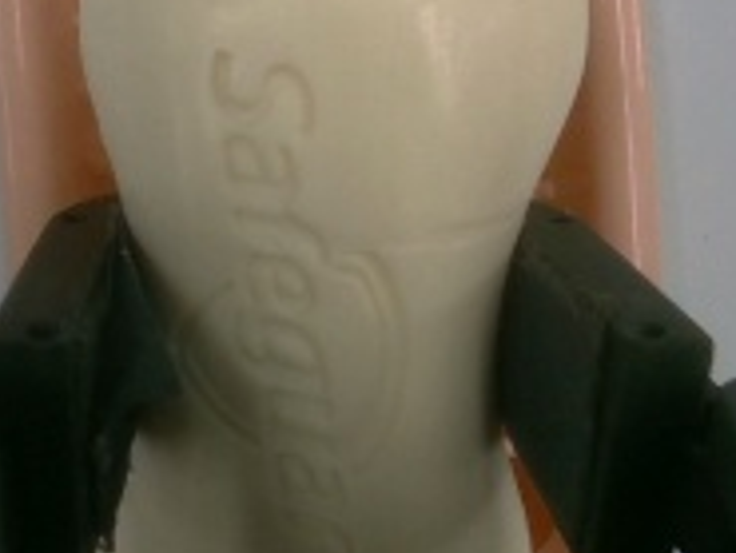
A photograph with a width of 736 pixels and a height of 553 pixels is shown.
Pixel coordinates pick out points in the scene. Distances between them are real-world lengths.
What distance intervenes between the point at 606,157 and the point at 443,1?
0.082 meters

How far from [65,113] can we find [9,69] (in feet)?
0.034

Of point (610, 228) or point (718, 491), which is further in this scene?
point (610, 228)

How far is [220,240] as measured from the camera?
8.1 cm

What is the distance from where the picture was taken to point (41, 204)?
12.5 cm

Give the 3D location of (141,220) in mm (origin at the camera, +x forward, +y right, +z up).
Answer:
(85, -23, 6)

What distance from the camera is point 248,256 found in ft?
0.265

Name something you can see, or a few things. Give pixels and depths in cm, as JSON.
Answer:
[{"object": "cream soap bar", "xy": [324, 304], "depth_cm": 8.2}, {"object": "pink dish", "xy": [29, 25], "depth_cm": 11.8}]

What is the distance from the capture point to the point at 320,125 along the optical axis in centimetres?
7.7

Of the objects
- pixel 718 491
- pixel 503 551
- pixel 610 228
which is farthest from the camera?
pixel 610 228

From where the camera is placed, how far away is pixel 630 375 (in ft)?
0.249

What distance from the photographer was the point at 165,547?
0.304 ft

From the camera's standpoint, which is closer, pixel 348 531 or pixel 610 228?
pixel 348 531

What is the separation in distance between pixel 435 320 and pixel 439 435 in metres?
0.012

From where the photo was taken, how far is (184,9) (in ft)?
0.247

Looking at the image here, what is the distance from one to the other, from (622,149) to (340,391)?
87mm

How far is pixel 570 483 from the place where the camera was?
83mm

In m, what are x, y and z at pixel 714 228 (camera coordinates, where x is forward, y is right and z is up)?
(0.165, 0.060, 0.009)
